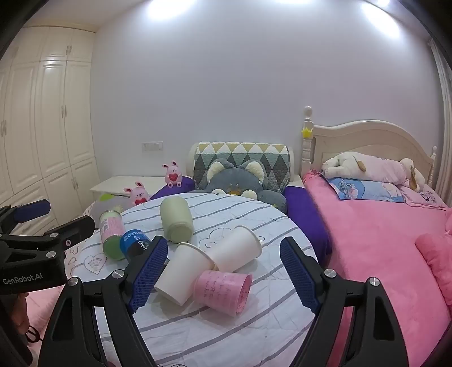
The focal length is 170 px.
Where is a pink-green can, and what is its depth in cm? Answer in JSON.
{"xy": [112, 234], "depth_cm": 29.2}
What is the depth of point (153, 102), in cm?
127.9
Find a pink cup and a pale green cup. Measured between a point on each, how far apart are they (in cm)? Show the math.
Pink cup: at (223, 290), depth ≈ 20.1 cm
Pale green cup: at (176, 218), depth ≈ 36.2 cm
Offset in the image plane ≈ 12.2 cm
Depth offset = 36.2 − 20.1 = 16.1 cm
Total distance = √(offset in the image plane² + depth offset²) = √(12.2² + 16.1²) = 20.2 cm
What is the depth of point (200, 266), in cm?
24.3
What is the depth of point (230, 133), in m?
1.260
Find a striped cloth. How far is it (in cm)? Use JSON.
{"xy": [220, 332], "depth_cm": 18.2}
